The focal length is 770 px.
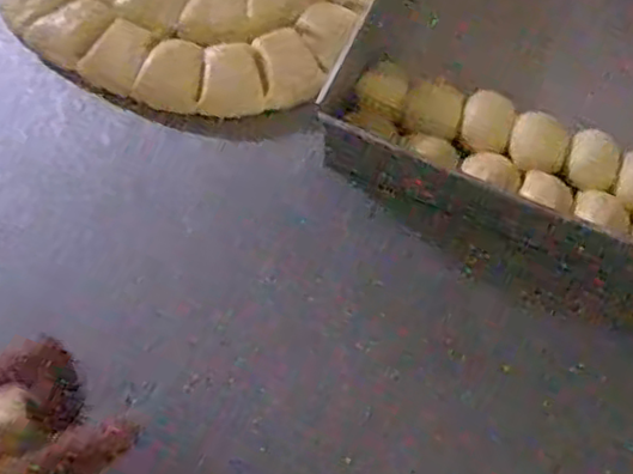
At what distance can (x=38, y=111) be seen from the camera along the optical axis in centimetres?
51.1

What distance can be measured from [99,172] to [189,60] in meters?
0.093

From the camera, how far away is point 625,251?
17.39 inches

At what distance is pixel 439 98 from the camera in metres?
0.490

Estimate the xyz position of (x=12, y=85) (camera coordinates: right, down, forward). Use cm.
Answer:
(-19.5, -10.1, 52.2)

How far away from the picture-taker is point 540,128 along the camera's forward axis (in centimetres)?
47.6

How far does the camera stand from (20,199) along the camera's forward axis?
49.0 centimetres

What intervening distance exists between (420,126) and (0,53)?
28.7 centimetres

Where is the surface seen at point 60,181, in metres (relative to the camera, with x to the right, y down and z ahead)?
(-0.155, -0.037, 0.496)

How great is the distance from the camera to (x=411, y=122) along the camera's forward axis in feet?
1.599

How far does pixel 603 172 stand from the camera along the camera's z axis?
1.534ft

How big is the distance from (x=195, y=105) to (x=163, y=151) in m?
0.036

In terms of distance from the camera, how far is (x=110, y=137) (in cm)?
50.5

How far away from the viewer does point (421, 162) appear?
0.479 metres

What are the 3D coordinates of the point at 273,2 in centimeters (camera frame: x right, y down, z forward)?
(-2.9, -16.5, 53.2)
